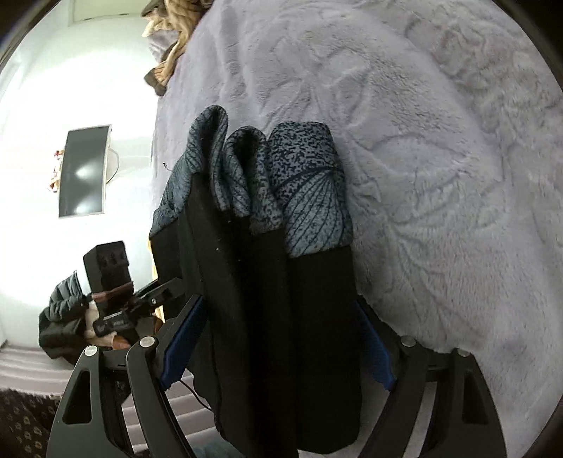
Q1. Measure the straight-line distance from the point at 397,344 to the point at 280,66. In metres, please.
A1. 0.162 m

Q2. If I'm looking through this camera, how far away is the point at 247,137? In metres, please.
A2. 0.089 m

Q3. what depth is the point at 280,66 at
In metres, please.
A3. 0.107 m

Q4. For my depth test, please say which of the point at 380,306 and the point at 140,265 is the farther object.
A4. the point at 140,265

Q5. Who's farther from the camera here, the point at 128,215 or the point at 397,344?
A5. the point at 128,215

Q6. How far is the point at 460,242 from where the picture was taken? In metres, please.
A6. 0.051 m

